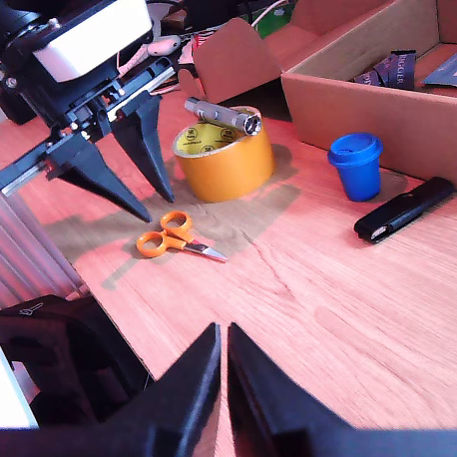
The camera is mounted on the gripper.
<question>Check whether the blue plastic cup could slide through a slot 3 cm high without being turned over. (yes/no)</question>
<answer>no</answer>
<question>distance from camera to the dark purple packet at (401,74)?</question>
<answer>40.6 cm</answer>
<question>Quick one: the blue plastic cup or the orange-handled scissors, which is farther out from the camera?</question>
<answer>the orange-handled scissors</answer>
